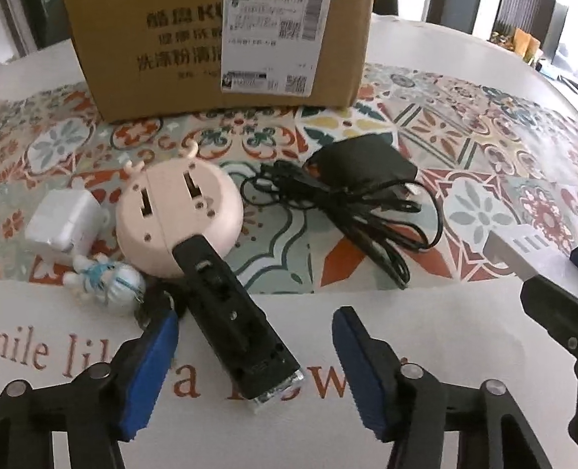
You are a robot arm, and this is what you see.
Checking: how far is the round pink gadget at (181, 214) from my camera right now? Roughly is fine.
143 mm

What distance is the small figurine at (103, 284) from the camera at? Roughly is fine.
128 mm

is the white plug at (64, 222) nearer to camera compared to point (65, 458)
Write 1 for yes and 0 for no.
0

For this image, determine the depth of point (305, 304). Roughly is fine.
157 mm

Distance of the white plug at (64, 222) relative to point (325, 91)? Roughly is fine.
220 mm

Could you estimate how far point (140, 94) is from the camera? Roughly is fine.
216 mm

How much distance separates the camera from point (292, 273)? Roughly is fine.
167 mm

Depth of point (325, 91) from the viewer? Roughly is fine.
238 mm

